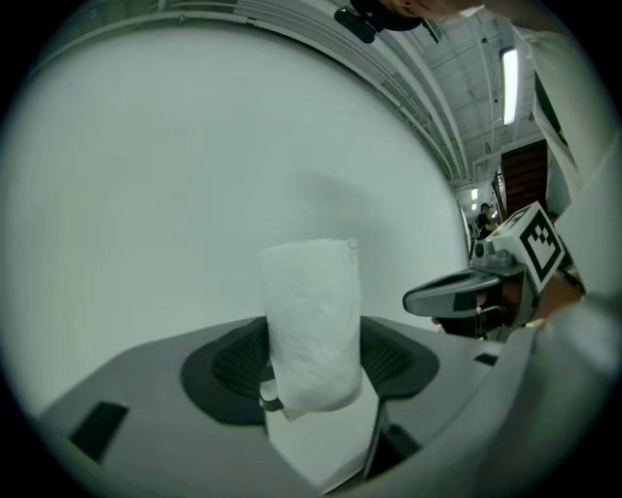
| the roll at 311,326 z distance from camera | 62 mm |
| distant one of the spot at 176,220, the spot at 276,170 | the spot at 276,170 |
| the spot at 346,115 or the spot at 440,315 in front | the spot at 440,315 |
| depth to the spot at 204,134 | 201 mm |
